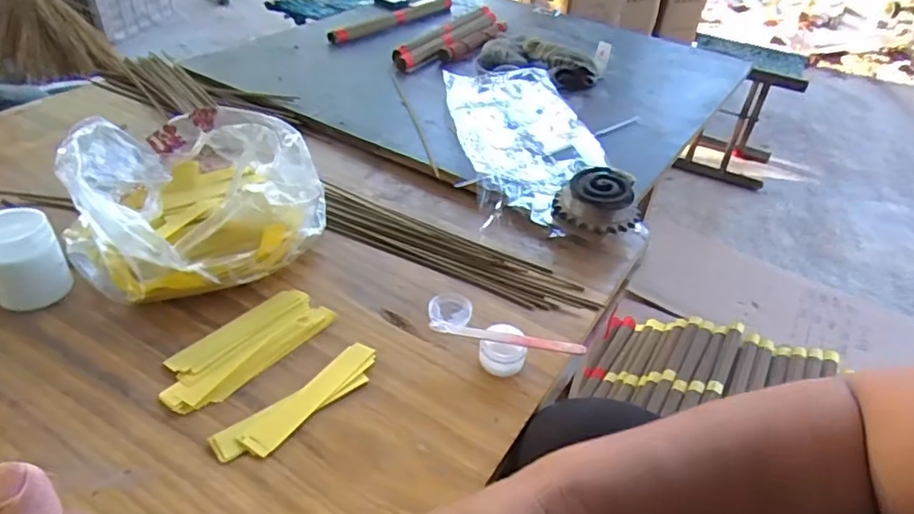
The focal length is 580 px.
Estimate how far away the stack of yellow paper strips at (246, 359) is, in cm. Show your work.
Opposite edges: (161, 401), (323, 307)
Actual size ≈ 14.9 cm
Size in the image = sqrt((323 - 161)^2 + (401 - 307)^2) = 187 px
Depth = focal length * actual size / size in the image = 580 * 14.9 / 187 = 46.2 cm
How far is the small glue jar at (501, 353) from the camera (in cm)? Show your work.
Opposite edges: (503, 323), (503, 377)
Actual size ≈ 4.3 cm
Size in the image = 377 - 323 = 54 px
Depth = focal length * actual size / size in the image = 580 * 4.3 / 54 = 46.2 cm
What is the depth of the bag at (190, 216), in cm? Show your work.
Opposite edges: (64, 187), (324, 188)
Actual size ≈ 24.5 cm
Size in the image = sqrt((324 - 64)^2 + (188 - 187)^2) = 260 px
Depth = focal length * actual size / size in the image = 580 * 24.5 / 260 = 54.7 cm
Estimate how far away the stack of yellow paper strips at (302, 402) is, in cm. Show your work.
Opposite edges: (218, 460), (375, 357)
Actual size ≈ 13.8 cm
Size in the image = sqrt((375 - 218)^2 + (460 - 357)^2) = 188 px
Depth = focal length * actual size / size in the image = 580 * 13.8 / 188 = 42.6 cm
